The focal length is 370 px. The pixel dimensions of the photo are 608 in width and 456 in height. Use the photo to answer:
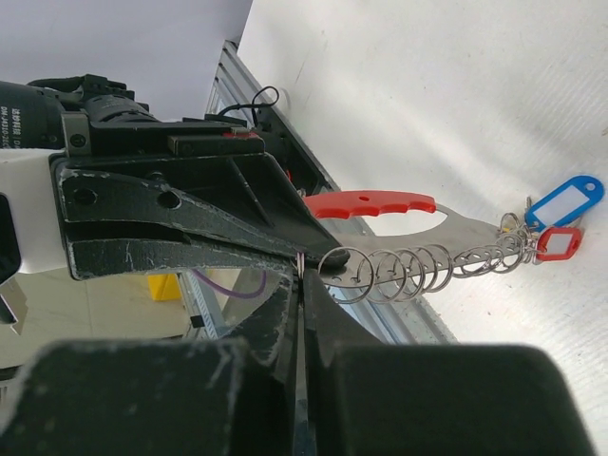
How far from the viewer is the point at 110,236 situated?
0.530ft

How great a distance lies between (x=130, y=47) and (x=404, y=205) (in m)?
0.625

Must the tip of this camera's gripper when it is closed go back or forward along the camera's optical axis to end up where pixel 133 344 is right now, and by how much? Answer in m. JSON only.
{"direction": "back", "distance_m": 0.115}

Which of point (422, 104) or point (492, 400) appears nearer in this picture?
point (492, 400)

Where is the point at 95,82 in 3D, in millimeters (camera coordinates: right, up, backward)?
(-157, 111, -273)

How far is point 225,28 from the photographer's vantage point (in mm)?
684

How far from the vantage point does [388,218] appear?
38.2 centimetres

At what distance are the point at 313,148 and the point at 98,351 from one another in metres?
0.463

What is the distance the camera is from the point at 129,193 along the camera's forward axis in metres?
0.152

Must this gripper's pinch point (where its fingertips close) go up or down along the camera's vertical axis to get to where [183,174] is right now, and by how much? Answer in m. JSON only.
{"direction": "up", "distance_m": 0.044}

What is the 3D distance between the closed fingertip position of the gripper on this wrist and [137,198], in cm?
7.6

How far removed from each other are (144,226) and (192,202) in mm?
26

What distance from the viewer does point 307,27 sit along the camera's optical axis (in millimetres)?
487

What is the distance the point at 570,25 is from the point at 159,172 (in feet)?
0.931

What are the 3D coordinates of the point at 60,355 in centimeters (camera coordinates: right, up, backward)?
(-2.2, -1.1, -3.3)

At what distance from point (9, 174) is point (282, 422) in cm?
14.9

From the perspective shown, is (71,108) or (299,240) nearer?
(299,240)

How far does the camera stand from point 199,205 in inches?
6.22

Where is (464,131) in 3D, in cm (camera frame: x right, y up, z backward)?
(13.5, 8.4, -31.3)

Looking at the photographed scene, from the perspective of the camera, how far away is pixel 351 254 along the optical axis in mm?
170

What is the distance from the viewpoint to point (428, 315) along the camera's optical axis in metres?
0.347

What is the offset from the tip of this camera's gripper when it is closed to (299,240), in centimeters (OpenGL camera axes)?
(-0.1, 1.3, -1.1)

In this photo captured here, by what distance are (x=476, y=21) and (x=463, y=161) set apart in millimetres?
114

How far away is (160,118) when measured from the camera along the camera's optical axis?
748 mm

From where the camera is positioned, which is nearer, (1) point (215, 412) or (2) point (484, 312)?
(1) point (215, 412)

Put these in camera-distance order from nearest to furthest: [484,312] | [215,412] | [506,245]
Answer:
[215,412], [506,245], [484,312]

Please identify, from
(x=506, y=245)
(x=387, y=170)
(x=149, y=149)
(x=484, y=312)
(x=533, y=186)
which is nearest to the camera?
(x=149, y=149)
